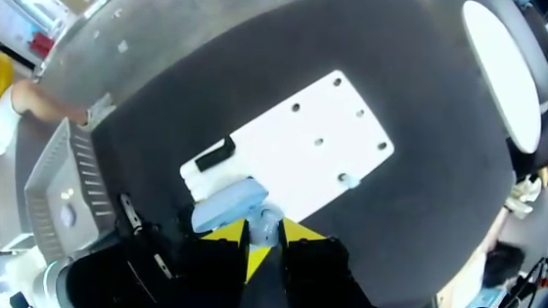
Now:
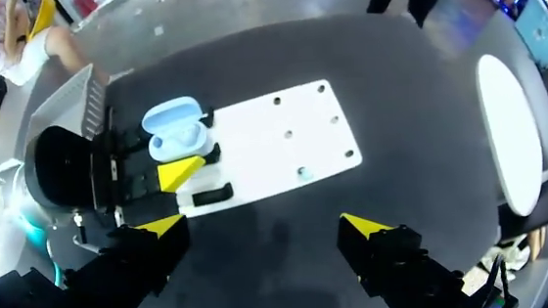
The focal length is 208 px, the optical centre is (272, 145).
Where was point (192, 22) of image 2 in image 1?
[154, 29]
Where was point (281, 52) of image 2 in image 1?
[280, 47]
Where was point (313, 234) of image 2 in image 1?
[365, 232]
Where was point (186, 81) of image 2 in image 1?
[184, 105]
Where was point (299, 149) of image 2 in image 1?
[334, 153]
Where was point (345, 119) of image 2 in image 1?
[370, 110]
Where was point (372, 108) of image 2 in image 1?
[390, 90]
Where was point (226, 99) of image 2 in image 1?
[239, 117]
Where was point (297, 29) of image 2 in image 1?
[289, 17]
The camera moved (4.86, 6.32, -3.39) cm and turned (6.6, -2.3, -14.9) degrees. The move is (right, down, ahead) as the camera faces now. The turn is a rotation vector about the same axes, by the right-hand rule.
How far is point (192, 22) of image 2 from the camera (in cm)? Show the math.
Match in image 1: (154, 29)
Lens distortion: too large to triangulate
Depth ≈ 139.0 cm
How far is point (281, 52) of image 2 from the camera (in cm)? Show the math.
Match in image 1: (280, 47)
Lens distortion: too large to triangulate
Depth ≈ 37.6 cm
